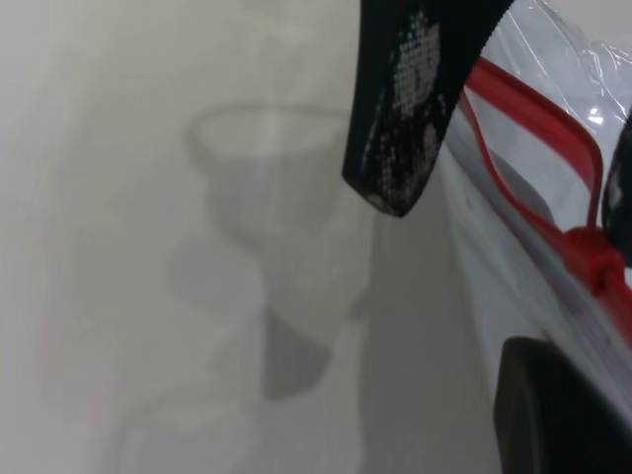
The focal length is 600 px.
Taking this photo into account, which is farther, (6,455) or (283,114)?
(283,114)

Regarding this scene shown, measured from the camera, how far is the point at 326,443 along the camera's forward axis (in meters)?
0.200

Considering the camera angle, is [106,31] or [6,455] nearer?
[6,455]

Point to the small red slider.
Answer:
(593, 258)

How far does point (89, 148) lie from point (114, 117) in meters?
0.021

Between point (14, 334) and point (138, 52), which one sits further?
point (138, 52)

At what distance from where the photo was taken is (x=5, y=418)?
19.6cm

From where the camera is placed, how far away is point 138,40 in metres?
0.305

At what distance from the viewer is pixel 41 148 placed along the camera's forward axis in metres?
0.260

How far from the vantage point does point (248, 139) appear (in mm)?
273

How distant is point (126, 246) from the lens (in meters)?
0.236

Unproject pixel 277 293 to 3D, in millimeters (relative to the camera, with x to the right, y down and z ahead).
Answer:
(-17, 19, 229)

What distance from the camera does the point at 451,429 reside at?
0.210 meters

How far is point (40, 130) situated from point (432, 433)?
204 mm

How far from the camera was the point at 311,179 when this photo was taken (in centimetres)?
26.5

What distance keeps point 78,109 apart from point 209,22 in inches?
3.44

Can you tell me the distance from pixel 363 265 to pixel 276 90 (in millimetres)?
105

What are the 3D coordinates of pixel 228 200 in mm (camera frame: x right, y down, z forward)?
(-39, -18, 252)
